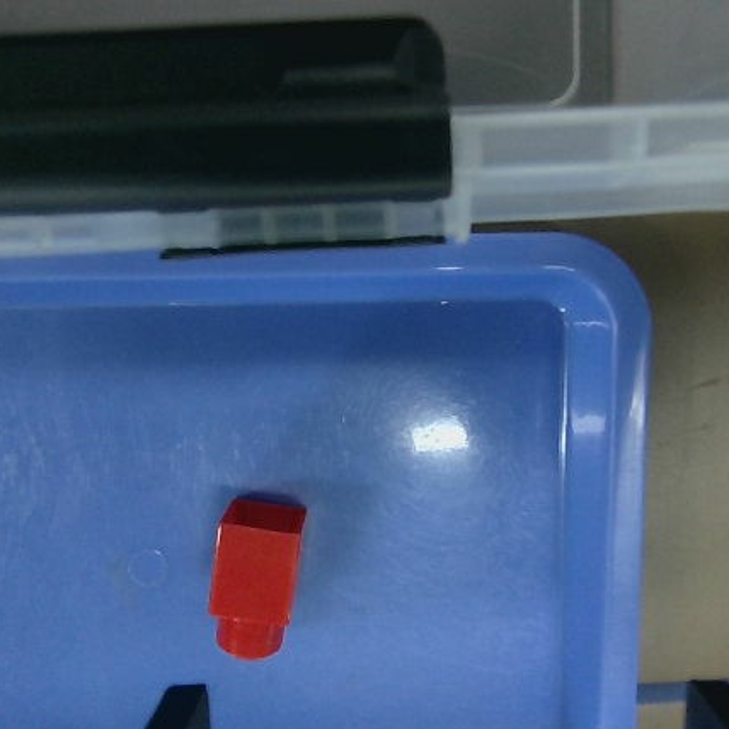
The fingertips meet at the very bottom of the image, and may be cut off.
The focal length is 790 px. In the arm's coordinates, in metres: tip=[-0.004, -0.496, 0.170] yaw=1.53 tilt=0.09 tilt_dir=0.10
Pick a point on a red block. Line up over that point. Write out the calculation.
Red block: pixel (256, 566)
Going straight down, the gripper lands at: (415, 473)
Error right in the image ~ -0.062 m
Error up in the image ~ -0.027 m
Image right, in the arm's axes = (cos(yaw), sin(yaw)) = (cos(1.53), sin(1.53)) = (0.041, 0.999)
Image up, in the arm's axes = (-sin(yaw), cos(yaw)) = (-0.999, 0.041)
Move = error right * image right + error up * image up = -0.062 * (0.041, 0.999) + (-0.027) * (-0.999, 0.041) = (0.024, -0.063) m
Target = tip + move = (-0.004, -0.496) + (0.024, -0.063) = (0.020, -0.559) m
Distance to move = sqrt(0.024**2 + (-0.063)**2) = 0.067 m
Lined up before moving (within 0.02 m)? 0.067 >= 0.02, so no
